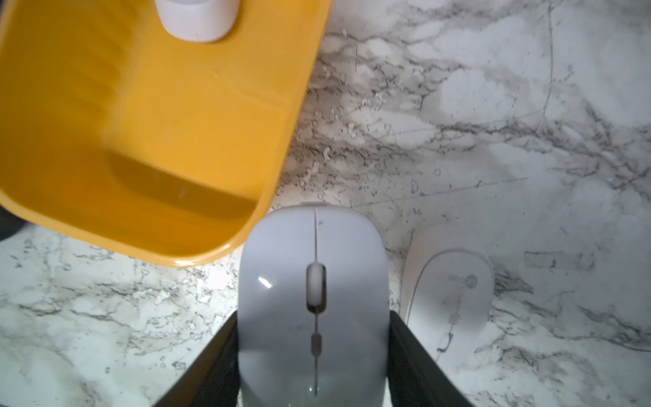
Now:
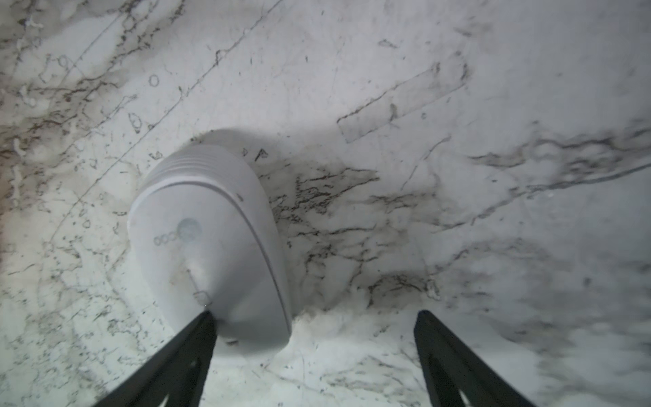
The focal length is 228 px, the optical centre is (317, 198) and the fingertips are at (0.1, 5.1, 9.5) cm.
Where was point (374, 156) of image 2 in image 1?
[535, 280]
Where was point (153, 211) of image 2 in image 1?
[456, 261]
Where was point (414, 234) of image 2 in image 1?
[538, 331]
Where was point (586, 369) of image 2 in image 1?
out of view
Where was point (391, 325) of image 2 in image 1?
[506, 377]
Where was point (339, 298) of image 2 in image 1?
[484, 349]
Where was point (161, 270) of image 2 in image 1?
[441, 293]
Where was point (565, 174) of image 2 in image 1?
[616, 337]
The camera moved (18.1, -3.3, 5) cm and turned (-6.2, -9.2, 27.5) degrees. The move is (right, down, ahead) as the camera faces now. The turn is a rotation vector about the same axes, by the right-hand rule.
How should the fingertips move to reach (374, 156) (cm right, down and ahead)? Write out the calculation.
Same point in image 1: (535, 280)
Lens distortion: small
Corrected for the turn = (535, 280) rotated by (6.2, 9.2, -27.5) degrees = (627, 128)
Disparity in x = 627 - 374 = 253 px
Pixels from centre = 627 - 317 = 310 px
Depth = (focal length * move right - pixels from centre * move ahead) / disparity = (228 * 18.1 - 310 * 5) / 253 = (4126.8 - 1550) / 253 = 2576.8 / 253 = 10.2 cm
Right of the camera = (x - centre x) * depth / focal length = (374 - 317) * 10.2 / 228 = 2.5 cm
Down from the camera = (y - centre y) * depth / focal length = (156 - 198) * 10.2 / 228 = -1.9 cm
Offset = (right, down, depth) - fingertips = (2.5, -1.9, 10.2) - (0.1, 5.1, 9.5) = (2.4, -7.0, 0.7) cm
Between the fingers? no
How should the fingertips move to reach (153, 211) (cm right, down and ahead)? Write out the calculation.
Same point in image 1: (456, 261)
Lens distortion: small
Corrected for the turn = (456, 261) rotated by (6.2, 9.2, -27.5) degrees = (519, 154)
Disparity in x = 519 - 153 = 366 px
Pixels from centre = 519 - 317 = 202 px
Depth = (focal length * move right - pixels from centre * move ahead) / disparity = (228 * 18.1 - 202 * 5) / 366 = (4126.8 - 1010) / 366 = 3116.8 / 366 = 8.5 cm
Right of the camera = (x - centre x) * depth / focal length = (153 - 317) * 8.5 / 228 = -6.1 cm
Down from the camera = (y - centre y) * depth / focal length = (211 - 198) * 8.5 / 228 = 0.5 cm
Offset = (right, down, depth) - fingertips = (-6.1, 0.5, 8.5) - (0.1, 5.1, 9.5) = (-6.2, -4.6, -1.0) cm
Between the fingers? no
